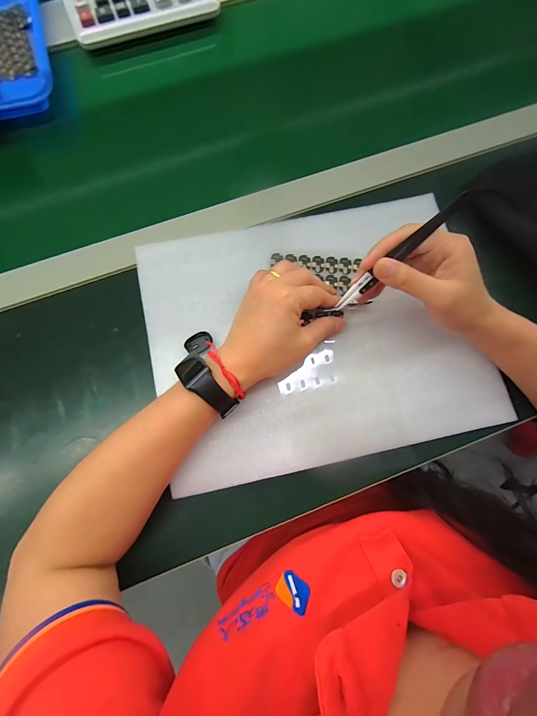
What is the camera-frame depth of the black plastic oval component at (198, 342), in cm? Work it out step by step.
Edge pixels: (184, 342), (213, 342)
Actual size across the view: about 2.9 cm
Size in pixels = 213 - 184 = 29 px
Focal length: about 310 px
Distance = focal length * actual size / size in pixels = 310 * 2.9 / 29 = 31.0 cm
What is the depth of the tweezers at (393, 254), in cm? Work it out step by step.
Edge pixels: (335, 310), (467, 193)
Actual size across the view: about 14.7 cm
Size in pixels = sqrt((467 - 335)^2 + (310 - 193)^2) = 176 px
Distance = focal length * actual size / size in pixels = 310 * 14.7 / 176 = 25.9 cm
